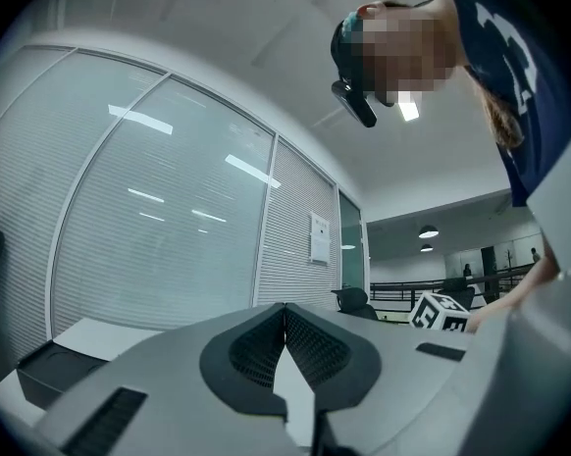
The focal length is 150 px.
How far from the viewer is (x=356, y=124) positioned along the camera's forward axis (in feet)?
6.98

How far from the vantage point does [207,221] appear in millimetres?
775

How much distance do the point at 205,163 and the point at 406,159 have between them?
341.7 cm

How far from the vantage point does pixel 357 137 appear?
7.628ft

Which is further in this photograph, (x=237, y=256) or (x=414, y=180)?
(x=414, y=180)

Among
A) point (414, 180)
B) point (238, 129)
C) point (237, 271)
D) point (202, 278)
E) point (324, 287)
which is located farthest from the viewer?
point (414, 180)

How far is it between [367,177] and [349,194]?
102.9 centimetres

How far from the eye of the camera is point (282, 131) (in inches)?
56.06

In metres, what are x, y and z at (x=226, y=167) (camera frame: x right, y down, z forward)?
(-0.393, -0.408, 0.913)

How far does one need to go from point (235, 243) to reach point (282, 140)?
3.703 ft

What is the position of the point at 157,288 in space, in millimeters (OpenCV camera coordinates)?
(-602, 281, 534)

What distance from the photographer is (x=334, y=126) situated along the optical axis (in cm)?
220.4

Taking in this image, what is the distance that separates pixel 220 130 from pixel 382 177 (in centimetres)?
295.5

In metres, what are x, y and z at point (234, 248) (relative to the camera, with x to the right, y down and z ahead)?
(-0.302, 0.122, 0.852)

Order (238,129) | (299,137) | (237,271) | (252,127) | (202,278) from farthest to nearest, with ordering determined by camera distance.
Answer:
(299,137) → (252,127) → (238,129) → (237,271) → (202,278)

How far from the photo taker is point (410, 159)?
2.29 metres

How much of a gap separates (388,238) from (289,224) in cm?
341.2

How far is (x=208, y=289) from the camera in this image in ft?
2.29

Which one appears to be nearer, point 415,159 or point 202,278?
point 202,278

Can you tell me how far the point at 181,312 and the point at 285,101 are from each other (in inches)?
95.48

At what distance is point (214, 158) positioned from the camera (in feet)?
2.84

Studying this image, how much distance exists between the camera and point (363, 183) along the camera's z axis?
2.85 meters
